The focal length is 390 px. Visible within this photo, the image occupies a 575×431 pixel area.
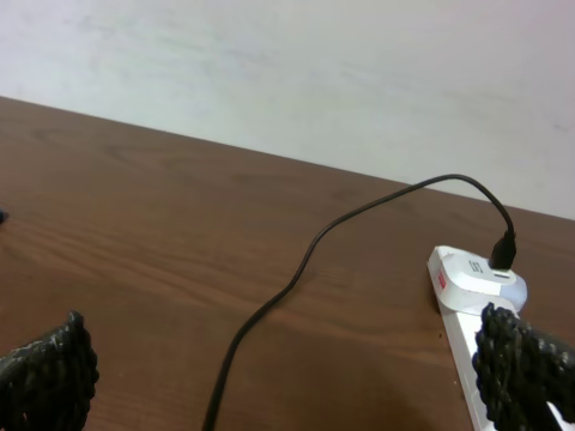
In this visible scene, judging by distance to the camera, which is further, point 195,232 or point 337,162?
point 337,162

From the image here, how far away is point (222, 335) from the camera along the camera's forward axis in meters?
0.306

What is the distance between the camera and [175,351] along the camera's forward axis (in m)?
0.286

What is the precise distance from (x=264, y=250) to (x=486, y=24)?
0.413 meters

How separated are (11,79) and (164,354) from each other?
1.998 ft

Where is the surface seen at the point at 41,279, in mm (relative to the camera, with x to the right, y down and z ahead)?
(-210, 55, 324)

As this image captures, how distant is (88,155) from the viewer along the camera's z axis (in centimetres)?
53.0

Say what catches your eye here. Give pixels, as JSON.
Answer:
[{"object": "cable", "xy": [272, 301]}]

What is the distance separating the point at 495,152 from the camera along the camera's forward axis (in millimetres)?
579

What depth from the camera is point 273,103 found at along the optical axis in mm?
590

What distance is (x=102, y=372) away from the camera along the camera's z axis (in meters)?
0.261

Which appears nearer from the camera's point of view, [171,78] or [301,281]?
[301,281]

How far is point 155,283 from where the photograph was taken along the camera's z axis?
0.342m

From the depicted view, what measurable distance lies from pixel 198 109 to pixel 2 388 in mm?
586

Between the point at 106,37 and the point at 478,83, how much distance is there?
54.7 cm

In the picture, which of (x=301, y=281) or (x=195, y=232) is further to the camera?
(x=195, y=232)

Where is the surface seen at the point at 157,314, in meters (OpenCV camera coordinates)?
(-0.106, 0.080, 0.313)

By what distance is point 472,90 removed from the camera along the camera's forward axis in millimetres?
544
